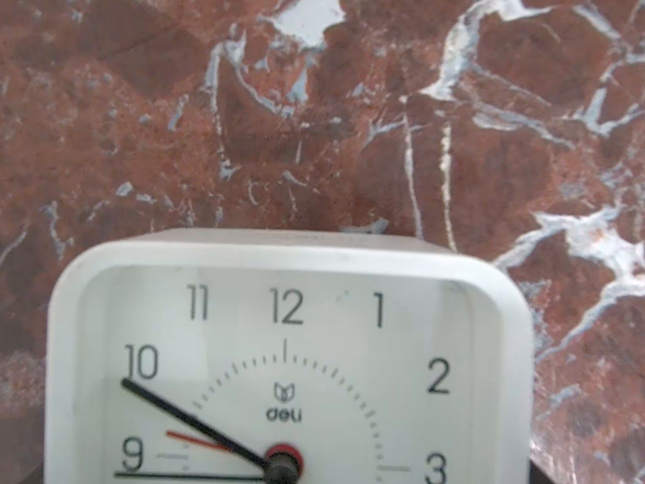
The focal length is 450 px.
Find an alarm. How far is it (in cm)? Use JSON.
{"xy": [284, 431], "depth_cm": 8.7}
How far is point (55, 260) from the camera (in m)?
0.119
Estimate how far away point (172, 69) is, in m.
0.119
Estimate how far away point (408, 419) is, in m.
0.086
